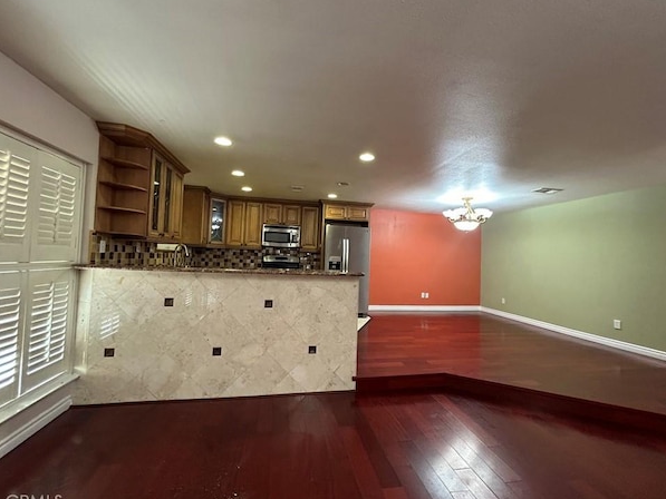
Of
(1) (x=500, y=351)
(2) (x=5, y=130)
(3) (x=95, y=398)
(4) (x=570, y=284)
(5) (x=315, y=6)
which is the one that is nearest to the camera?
(5) (x=315, y=6)

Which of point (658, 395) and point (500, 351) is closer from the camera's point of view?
point (658, 395)

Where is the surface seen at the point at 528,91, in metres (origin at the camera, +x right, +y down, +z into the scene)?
(1.20, -0.97, 1.88)

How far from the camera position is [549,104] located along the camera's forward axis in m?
2.01

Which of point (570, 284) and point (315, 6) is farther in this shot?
point (570, 284)

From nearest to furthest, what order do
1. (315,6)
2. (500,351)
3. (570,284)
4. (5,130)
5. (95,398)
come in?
(315,6) < (5,130) < (95,398) < (500,351) < (570,284)

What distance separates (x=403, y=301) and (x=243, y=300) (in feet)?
15.0

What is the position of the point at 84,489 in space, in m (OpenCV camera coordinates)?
(-1.29, 1.25, 1.64)

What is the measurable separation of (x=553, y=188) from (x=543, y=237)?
1621mm

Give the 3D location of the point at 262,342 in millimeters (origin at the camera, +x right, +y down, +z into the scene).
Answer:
(-638, 844, 2832)

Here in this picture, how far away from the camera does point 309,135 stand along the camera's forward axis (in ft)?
8.86

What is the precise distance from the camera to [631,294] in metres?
4.11

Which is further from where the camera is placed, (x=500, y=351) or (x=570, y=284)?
(x=570, y=284)

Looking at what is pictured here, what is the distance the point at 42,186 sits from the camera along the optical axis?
2167mm

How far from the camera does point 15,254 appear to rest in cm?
197

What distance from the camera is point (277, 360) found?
2.85m

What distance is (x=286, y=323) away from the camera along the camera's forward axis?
2.87 m

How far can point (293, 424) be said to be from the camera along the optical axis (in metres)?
2.34

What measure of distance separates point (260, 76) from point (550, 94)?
1.78 meters

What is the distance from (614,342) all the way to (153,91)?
607cm

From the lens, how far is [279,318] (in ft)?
9.40

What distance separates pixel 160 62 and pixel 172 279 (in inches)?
66.3

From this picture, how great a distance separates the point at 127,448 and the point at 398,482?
5.57 ft
